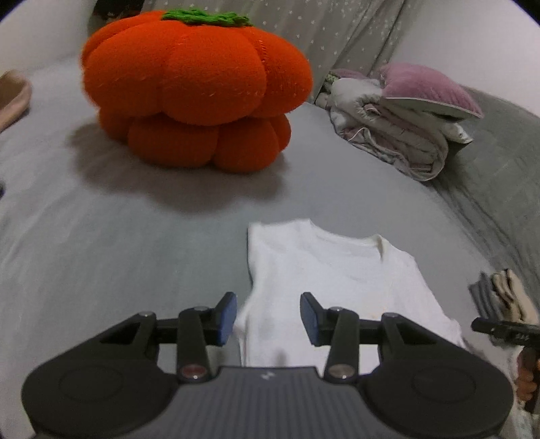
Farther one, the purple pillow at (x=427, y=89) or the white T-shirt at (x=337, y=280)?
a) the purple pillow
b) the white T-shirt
a
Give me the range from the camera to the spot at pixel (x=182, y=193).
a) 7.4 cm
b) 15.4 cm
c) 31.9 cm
c
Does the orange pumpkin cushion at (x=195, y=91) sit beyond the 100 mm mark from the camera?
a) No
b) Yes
b
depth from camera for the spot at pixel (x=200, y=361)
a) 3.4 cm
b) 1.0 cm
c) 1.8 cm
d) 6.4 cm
d
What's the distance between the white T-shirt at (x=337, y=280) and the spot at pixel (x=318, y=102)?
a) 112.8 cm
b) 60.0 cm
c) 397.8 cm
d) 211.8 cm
d
